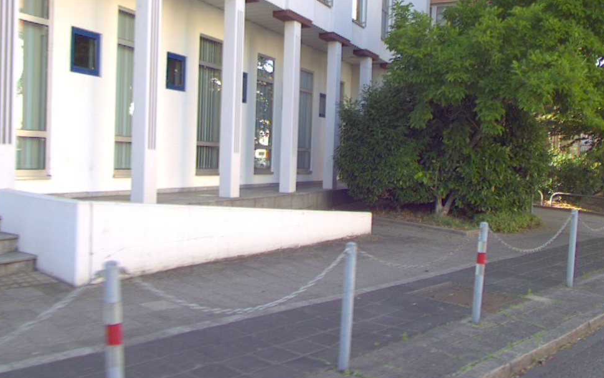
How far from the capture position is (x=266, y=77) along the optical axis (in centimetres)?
1475

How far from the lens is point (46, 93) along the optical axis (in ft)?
28.6

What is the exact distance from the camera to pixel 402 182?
13.2 meters

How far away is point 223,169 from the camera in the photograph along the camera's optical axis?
35.7 ft

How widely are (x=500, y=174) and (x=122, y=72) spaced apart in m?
8.00

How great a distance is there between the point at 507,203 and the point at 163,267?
9056 mm

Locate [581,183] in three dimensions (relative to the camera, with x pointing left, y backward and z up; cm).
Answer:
(-861, -1984, 20)

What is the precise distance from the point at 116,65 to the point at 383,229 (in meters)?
5.66

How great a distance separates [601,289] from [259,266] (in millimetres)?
4118

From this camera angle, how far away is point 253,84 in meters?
14.1

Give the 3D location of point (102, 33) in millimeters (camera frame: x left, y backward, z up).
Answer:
(3187, -9620, 2395)

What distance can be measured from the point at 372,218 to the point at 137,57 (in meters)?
6.63

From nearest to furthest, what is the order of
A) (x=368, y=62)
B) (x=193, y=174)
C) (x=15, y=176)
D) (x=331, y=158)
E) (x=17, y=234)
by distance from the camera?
(x=17, y=234) < (x=15, y=176) < (x=193, y=174) < (x=331, y=158) < (x=368, y=62)

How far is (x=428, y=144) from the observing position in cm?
1376

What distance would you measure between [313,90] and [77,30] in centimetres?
886

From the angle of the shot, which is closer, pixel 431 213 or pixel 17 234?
pixel 17 234

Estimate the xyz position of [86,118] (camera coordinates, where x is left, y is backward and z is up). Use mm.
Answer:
(3342, -9376, 1052)

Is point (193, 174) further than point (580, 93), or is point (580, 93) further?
point (193, 174)

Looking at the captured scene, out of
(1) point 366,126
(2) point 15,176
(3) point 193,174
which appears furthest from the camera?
(1) point 366,126

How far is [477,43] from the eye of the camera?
10881 mm

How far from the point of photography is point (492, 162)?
1330cm

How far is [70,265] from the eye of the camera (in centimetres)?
591

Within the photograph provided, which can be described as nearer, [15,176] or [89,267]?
[89,267]
